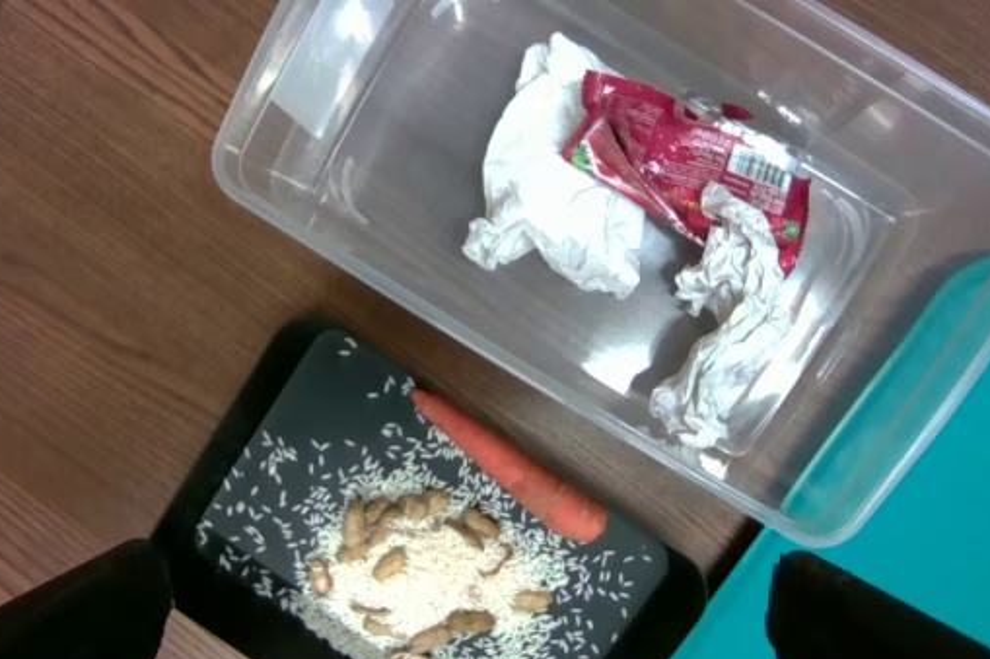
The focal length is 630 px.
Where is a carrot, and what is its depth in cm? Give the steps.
Pixel: (508, 467)
Edge pixels: (418, 410), (599, 533)
Size in pixels = √((599 − 418)² + (533 − 410)²) = 219 px
Actual size ≈ 12.1 cm
Distance = focal length × actual size / size in pixels = 630 × 12.1 / 219 = 34.8 cm
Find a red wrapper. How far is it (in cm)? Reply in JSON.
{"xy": [683, 150], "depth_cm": 31.1}
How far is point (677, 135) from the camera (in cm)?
31.0
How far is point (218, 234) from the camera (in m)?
0.37
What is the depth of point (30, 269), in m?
0.38
